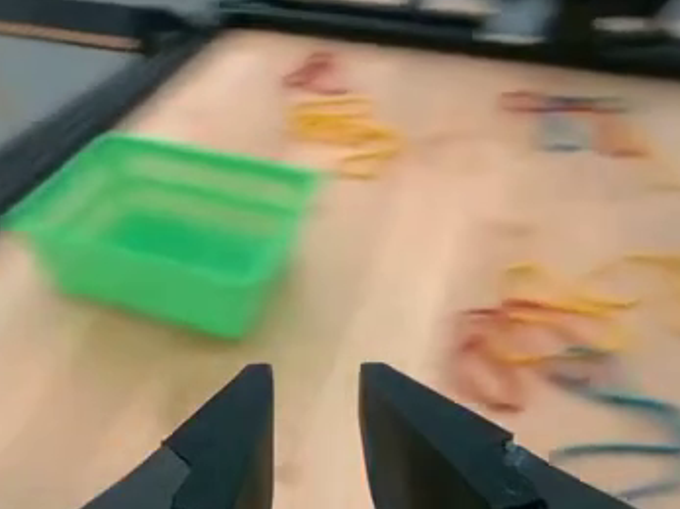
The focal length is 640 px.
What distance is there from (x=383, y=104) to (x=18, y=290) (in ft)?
1.185

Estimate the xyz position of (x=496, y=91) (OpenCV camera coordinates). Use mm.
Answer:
(143, -152, 626)

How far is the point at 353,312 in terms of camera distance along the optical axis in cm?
38.0

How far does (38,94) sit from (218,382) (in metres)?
2.486

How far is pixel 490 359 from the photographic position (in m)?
0.358

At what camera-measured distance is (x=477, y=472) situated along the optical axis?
0.069 meters

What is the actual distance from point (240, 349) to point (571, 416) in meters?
0.174

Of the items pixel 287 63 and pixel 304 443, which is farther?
pixel 287 63

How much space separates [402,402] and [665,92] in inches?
25.31

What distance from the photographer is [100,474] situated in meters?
0.280

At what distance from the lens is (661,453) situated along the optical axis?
0.318m

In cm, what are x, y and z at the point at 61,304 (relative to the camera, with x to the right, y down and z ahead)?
(-16.8, 3.0, 36.6)

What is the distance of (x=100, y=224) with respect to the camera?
1.346 ft

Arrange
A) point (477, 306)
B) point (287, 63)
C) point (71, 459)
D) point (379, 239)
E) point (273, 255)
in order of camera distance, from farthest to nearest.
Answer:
point (287, 63) > point (379, 239) > point (477, 306) > point (273, 255) > point (71, 459)

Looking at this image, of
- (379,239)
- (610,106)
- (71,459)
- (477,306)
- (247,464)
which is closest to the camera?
(247,464)

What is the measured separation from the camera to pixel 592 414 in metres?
0.334

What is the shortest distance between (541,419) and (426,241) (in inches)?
5.89

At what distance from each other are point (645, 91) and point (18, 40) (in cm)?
297.9

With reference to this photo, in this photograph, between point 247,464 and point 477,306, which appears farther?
point 477,306

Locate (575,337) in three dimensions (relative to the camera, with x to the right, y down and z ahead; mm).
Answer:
(131, 48, 375)

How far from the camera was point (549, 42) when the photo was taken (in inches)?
26.30

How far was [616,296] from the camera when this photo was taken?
406mm

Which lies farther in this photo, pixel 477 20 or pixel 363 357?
pixel 477 20
